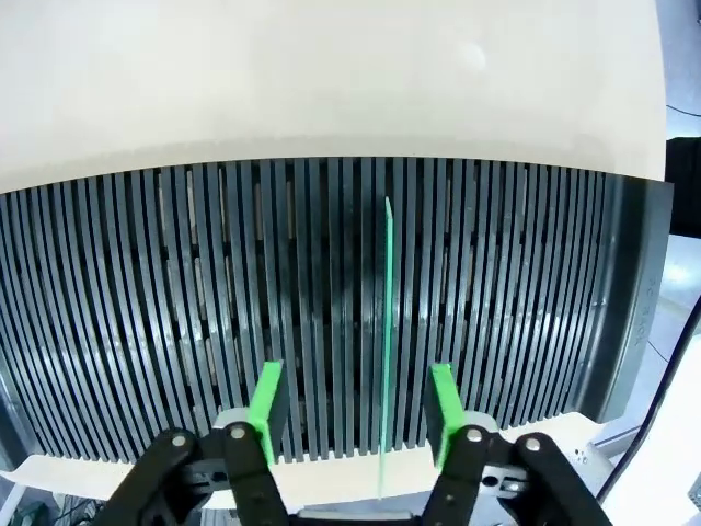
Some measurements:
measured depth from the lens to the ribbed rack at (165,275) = 18.2 cm
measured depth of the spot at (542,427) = 28.4 cm
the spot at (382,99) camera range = 19.5 cm
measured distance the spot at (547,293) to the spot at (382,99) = 15.0 cm
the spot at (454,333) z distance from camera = 21.8 cm
